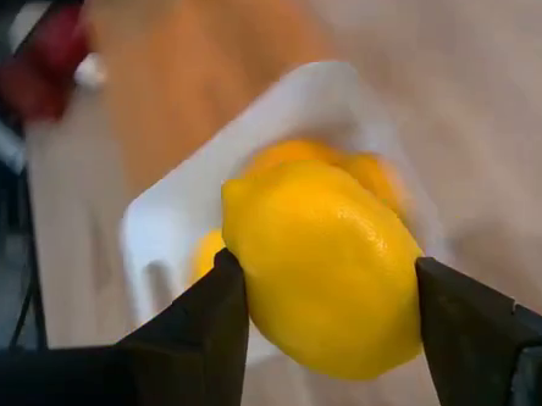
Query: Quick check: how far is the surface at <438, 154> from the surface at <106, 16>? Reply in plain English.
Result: A string stretched from the surface at <438, 154> to the surface at <106, 16> would measure 37.1 cm.
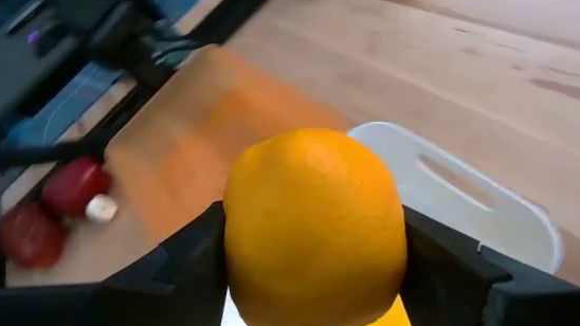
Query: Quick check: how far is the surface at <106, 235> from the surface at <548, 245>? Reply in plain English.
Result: A string stretched from the surface at <106, 235> to the surface at <548, 245> would measure 45.7 cm.
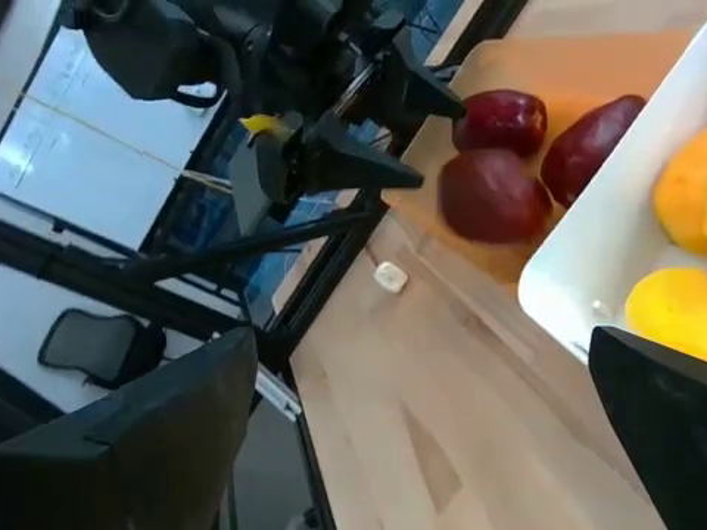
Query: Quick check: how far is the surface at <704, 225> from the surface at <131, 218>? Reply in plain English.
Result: A string stretched from the surface at <704, 225> to the surface at <131, 218> would measure 346.3 cm.
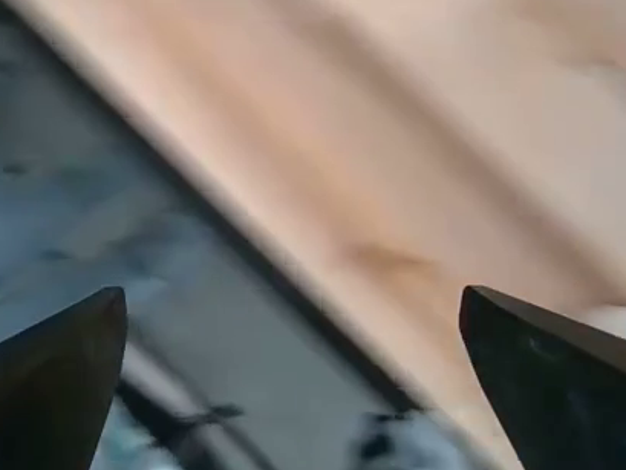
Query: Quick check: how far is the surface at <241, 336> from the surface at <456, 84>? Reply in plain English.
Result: A string stretched from the surface at <241, 336> to the surface at <456, 84> would measure 17.1 cm.
